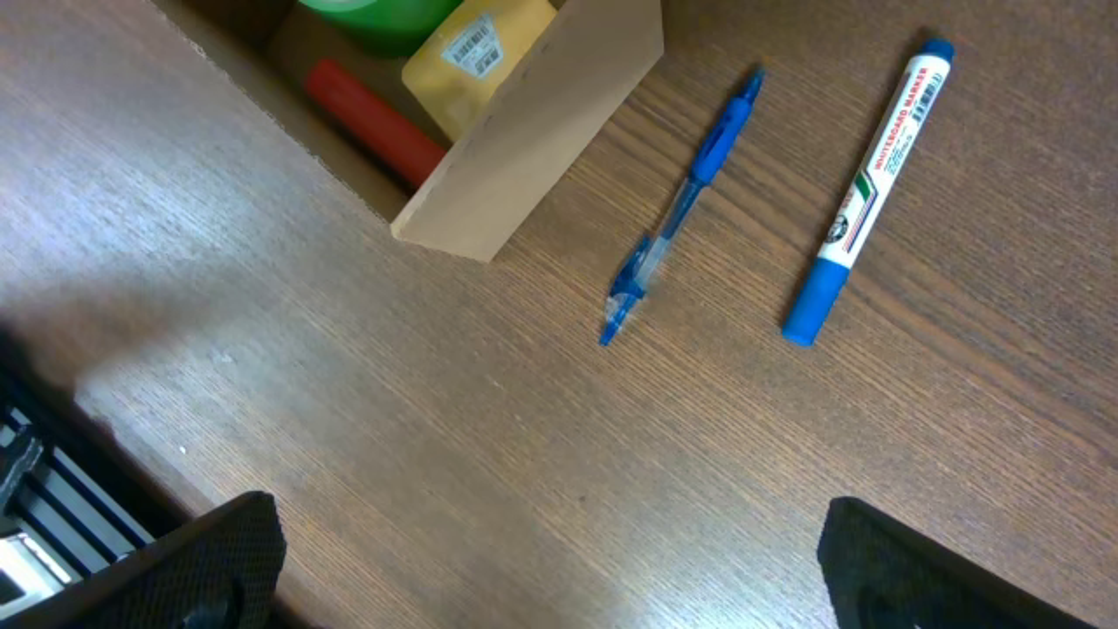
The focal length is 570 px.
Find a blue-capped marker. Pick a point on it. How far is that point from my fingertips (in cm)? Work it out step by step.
Where the fingertips would meet: at (552, 521), depth ~ 9.5 cm
Blue-capped marker: at (930, 67), depth ~ 23.5 cm
Forward = object depth - fingertip depth = 23.5 - 9.5 = 14.0 cm
Right of the fingertips ~ 15.8 cm
Down from the fingertips ~ -13.8 cm
Total distance = sqrt(forward**2 + right**2 + down**2) = sqrt(14.0**2 + 15.8**2 + (-13.8)**2) = 25.2 cm
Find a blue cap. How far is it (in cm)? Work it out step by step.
Location: (828, 273)
Opposite edges: (795, 342), (834, 263)
Apparent size = sqrt((834 - 795)**2 + (342 - 263)**2) = 88 px
Physical size ~ 3.8 cm
Distance from the camera = focal length * physical size / apparent size = 570 * 3.8 / 88 = 24.6 cm
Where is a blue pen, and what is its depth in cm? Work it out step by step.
Location: (631, 285)
Opposite edges: (603, 329), (761, 84)
Apparent size = sqrt((761 - 603)**2 + (329 - 84)**2) = 292 px
Physical size ~ 13.5 cm
Distance from the camera = focal length * physical size / apparent size = 570 * 13.5 / 292 = 26.4 cm
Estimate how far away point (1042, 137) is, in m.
0.238
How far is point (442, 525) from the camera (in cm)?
30.0
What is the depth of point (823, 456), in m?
0.258
